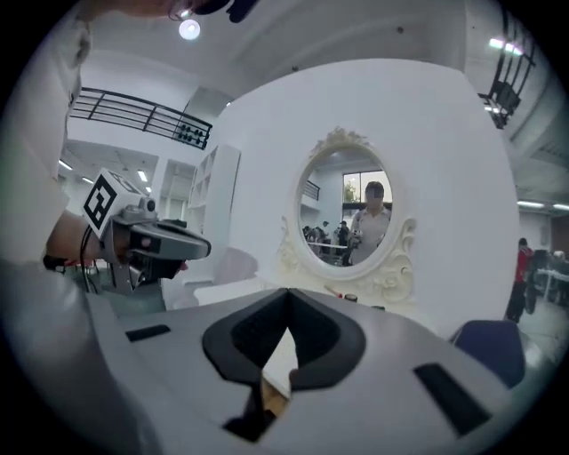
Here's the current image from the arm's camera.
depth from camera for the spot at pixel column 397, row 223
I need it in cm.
About 39.4 cm
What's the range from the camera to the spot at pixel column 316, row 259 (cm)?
About 61.9 cm
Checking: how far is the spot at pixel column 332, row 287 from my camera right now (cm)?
About 53.0 cm
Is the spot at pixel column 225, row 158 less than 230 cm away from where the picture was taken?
Yep
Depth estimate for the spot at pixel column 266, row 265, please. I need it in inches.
About 32.6 in
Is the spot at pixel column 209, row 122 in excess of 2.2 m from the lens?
Yep
